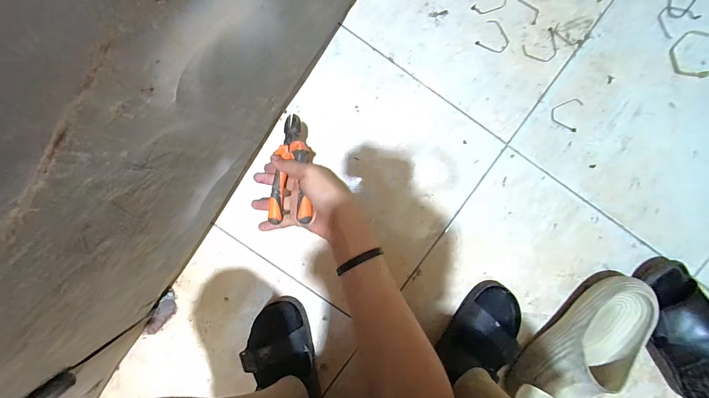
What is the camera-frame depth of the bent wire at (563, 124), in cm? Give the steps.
Opposite edges: (574, 98), (574, 132)
Physical span across the view ≈ 5.7 cm
Apparent span = 132 - 98 = 34 px
Focal length ≈ 300 px
Distance from the camera = focal length * physical span / apparent span = 300 * 5.7 / 34 = 50.3 cm
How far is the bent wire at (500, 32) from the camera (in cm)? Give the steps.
Opposite edges: (498, 21), (483, 48)
Physical span across the view ≈ 5.0 cm
Apparent span = sqrt((498 - 483)^2 + (48 - 21)^2) = 31 px
Distance from the camera = focal length * physical span / apparent span = 300 * 5.0 / 31 = 48.4 cm
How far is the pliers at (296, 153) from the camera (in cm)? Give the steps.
Opposite edges: (298, 116), (296, 220)
Physical span across the view ≈ 14.3 cm
Apparent span = sqrt((298 - 296)^2 + (220 - 116)^2) = 104 px
Distance from the camera = focal length * physical span / apparent span = 300 * 14.3 / 104 = 41.2 cm
